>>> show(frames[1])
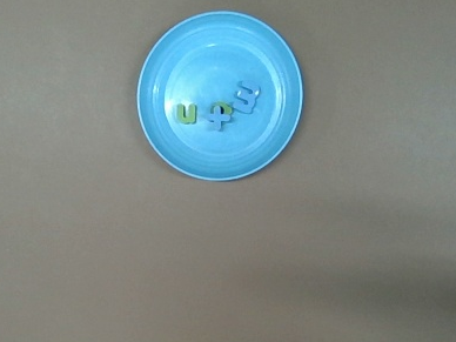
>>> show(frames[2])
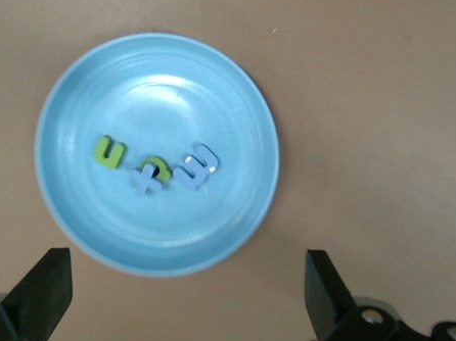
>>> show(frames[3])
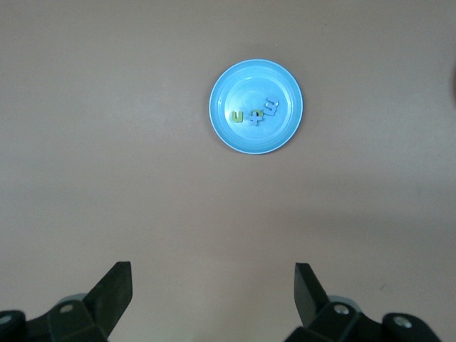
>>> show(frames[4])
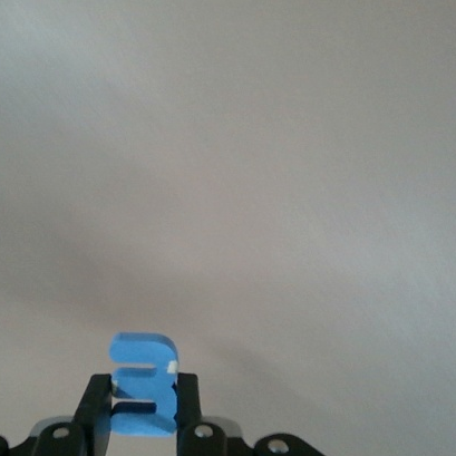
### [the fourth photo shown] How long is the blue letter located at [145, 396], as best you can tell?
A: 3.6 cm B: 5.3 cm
A

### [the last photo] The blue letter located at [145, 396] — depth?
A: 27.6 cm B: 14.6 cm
B

